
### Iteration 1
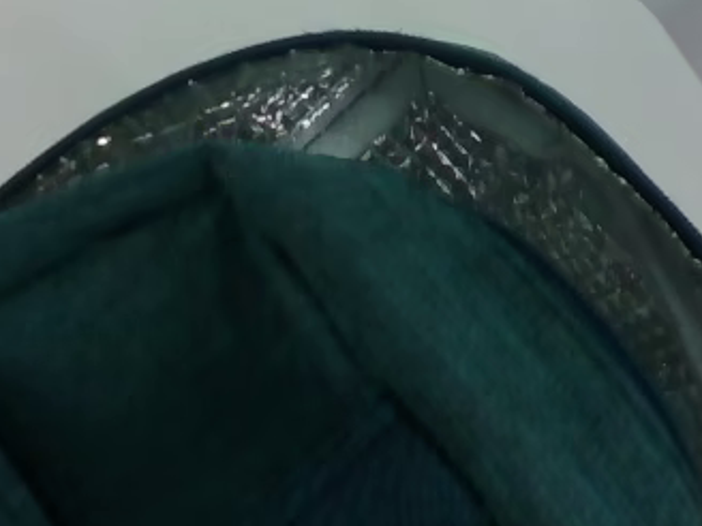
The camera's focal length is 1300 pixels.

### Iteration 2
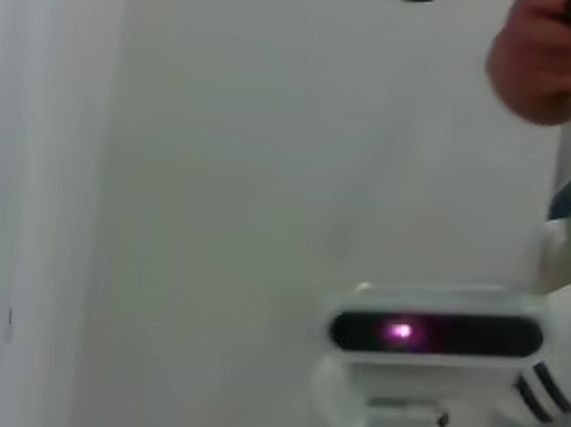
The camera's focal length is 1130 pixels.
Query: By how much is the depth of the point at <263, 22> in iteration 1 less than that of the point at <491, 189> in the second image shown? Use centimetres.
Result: 119.8 centimeters
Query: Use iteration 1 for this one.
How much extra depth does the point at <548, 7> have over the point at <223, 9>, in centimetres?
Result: approx. 25.1 centimeters
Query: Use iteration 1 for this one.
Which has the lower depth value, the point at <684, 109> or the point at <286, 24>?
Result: the point at <286, 24>
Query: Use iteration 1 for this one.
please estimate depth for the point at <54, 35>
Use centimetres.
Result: approx. 48.7 centimeters
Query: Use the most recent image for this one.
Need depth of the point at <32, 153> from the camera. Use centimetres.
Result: approx. 135.6 centimeters
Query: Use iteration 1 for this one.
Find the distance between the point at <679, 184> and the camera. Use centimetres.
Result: approx. 81.4 centimeters
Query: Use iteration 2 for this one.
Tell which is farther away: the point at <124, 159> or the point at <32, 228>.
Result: the point at <124, 159>
